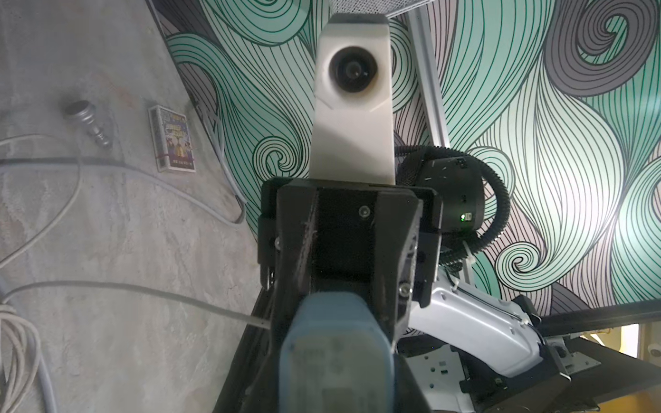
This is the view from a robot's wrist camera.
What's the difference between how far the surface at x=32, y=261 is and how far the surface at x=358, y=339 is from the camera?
The surface at x=32, y=261 is 201 mm farther back.

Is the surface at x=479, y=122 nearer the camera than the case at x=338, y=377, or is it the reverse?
Looks like the case at x=338, y=377.

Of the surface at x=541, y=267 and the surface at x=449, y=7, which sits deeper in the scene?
The surface at x=541, y=267 sits farther back.

